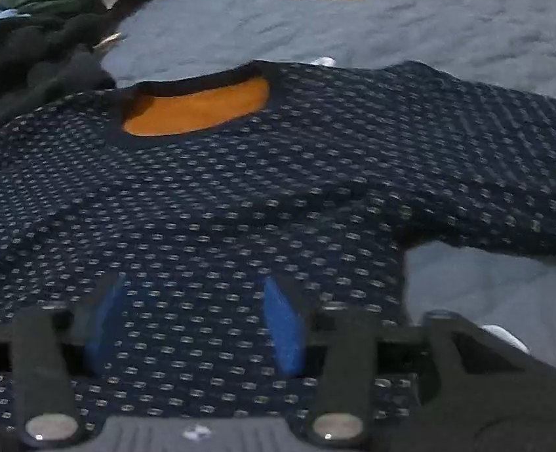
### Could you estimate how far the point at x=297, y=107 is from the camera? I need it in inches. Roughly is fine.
16in

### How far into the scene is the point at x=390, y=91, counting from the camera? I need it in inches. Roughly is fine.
15in

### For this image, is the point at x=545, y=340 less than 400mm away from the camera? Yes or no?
yes

